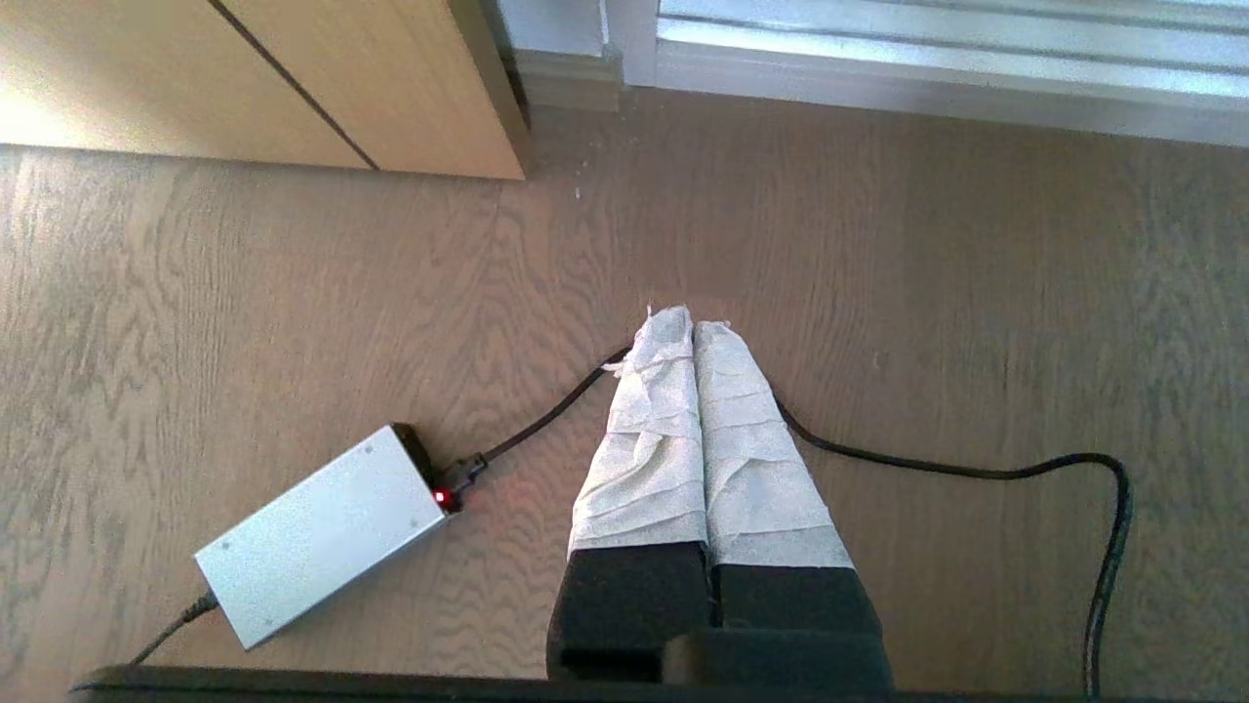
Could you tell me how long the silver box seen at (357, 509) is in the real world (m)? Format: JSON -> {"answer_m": 0.218}
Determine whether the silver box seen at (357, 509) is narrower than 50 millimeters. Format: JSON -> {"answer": false}
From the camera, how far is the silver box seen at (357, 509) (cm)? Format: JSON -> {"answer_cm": 58.6}
